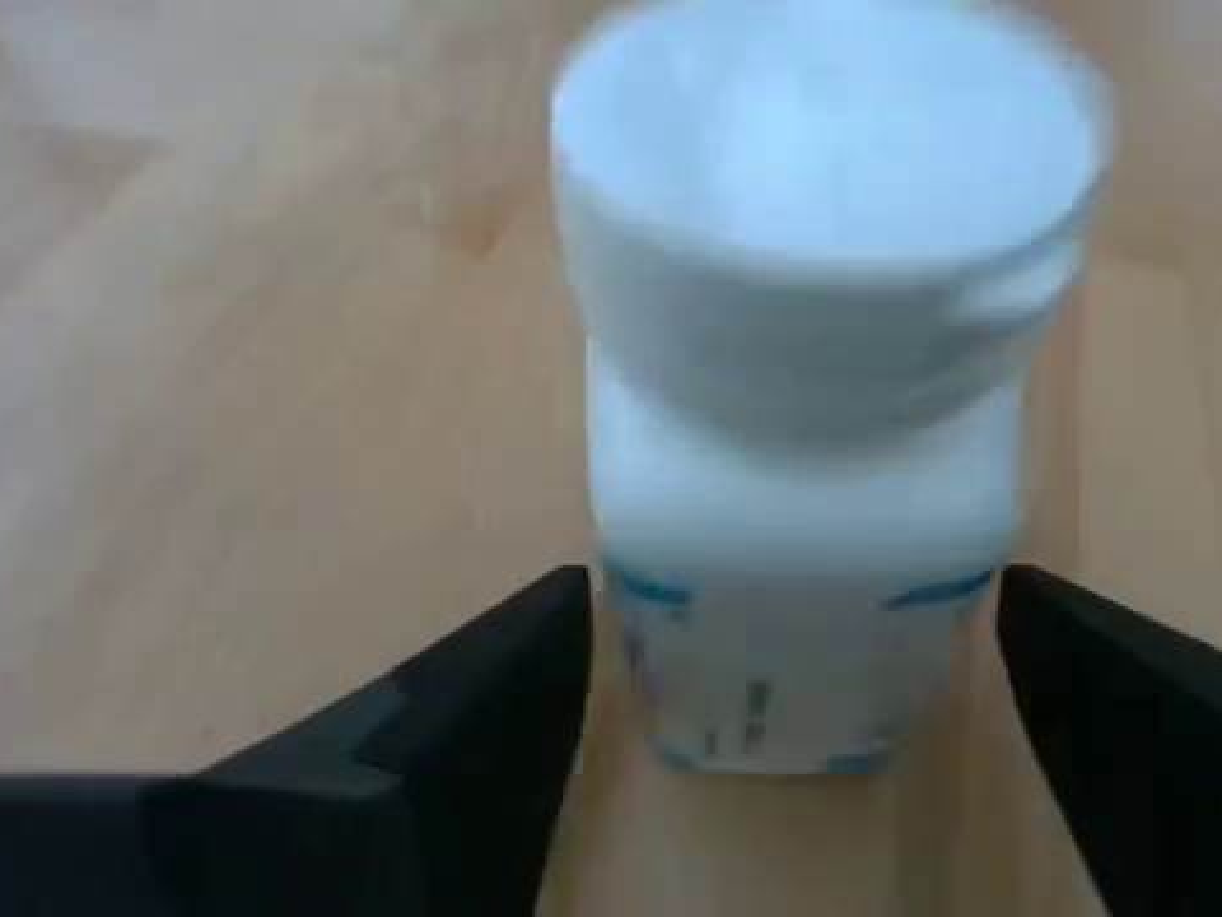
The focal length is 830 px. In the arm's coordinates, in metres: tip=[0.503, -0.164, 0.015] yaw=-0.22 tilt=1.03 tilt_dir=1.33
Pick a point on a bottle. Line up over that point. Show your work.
Bottle: at (826, 156)
Where the gripper would land: (787, 610)
Gap right in the image ≈ -0.002 m
Gap up in the image ≈ 0.010 m
Image right, in the arm's axes = (cos(yaw), sin(yaw)) = (cos(-0.22), sin(-0.22)) = (0.976, -0.218)
Image up, in the arm's axes = (-sin(yaw), cos(yaw)) = (0.218, 0.976)
Move = gap right × image right + gap up × image up = -0.002 × (0.976, -0.218) + 0.010 × (0.218, 0.976) = (0.000, 0.010) m
Goal = tip + move = (0.503, -0.164) + (0.000, 0.010) = (0.503, -0.154) m
Distance to move = √(0.000² + 0.010²) = 0.010 m
Lined up to begin with (within 0.02 m)? 0.010 < 0.02, so yes
